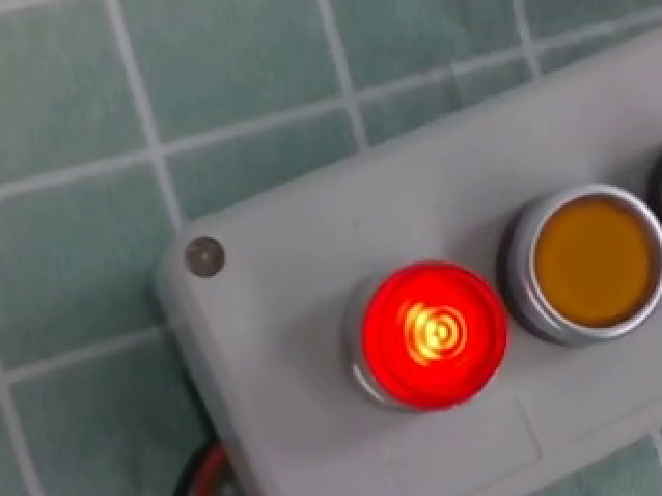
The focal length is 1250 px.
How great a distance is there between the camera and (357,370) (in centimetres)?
21.6

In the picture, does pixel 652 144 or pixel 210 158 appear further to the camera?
pixel 210 158

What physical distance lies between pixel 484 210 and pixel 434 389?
0.041 m

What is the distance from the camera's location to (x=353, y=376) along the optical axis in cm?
22.1

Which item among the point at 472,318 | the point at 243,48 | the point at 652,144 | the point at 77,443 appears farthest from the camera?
the point at 243,48

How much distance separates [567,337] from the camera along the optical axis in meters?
0.222

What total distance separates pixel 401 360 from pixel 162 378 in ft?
0.296

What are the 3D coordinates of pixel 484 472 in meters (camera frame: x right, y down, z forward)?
(0.028, 0.041, 0.225)

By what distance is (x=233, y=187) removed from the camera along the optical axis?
0.951 feet

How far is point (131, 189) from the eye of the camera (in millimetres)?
285

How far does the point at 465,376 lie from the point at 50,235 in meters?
0.114

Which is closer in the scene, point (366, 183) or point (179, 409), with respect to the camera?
point (366, 183)

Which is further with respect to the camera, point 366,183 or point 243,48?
point 243,48

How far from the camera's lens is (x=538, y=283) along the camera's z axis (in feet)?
0.721

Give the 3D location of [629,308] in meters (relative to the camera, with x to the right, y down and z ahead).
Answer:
(0.053, 0.011, 0.223)

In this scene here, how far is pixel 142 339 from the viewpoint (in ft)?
0.922

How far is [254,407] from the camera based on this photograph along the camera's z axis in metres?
0.218

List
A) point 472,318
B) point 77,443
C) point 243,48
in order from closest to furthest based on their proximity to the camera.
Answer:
point 472,318 → point 77,443 → point 243,48

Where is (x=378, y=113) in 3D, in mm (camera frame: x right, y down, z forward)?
(11, -32, 300)

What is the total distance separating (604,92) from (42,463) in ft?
0.465

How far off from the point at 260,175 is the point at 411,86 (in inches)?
1.69

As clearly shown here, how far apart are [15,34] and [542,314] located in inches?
5.45

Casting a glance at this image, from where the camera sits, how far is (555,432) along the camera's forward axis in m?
0.229
